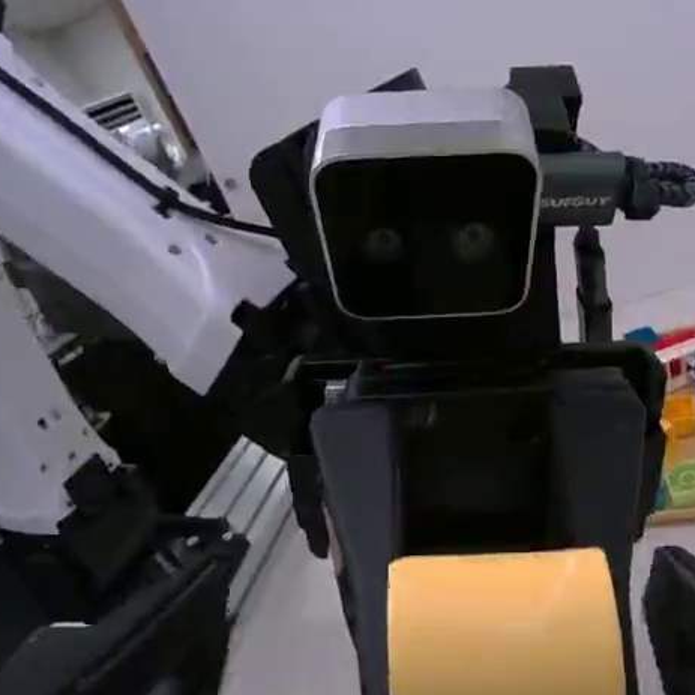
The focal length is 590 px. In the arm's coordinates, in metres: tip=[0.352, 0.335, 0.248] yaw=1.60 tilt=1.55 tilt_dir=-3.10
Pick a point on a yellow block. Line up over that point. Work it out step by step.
Yellow block: pixel (505, 637)
Going straight down, the gripper lands at: (439, 583)
Gap right in the image ≈ 0.010 m
Gap up in the image ≈ -0.012 m
Image right, in the arm's axes = (cos(yaw), sin(yaw)) = (cos(1.60), sin(1.60)) = (-0.029, 1.000)
Image up, in the arm's axes = (-sin(yaw), cos(yaw)) = (-1.000, -0.029)
Move = gap right · image right + gap up · image up = 0.010 · (-0.029, 1.000) + (-0.012) · (-1.000, -0.029) = (0.012, 0.010) m
New position = tip + move = (0.352, 0.335) + (0.012, 0.010) = (0.364, 0.345) m
Length of the move = √(0.012² + 0.010²) = 0.016 m
Already lined up (within 0.02 m)? 0.016 < 0.02, so yes
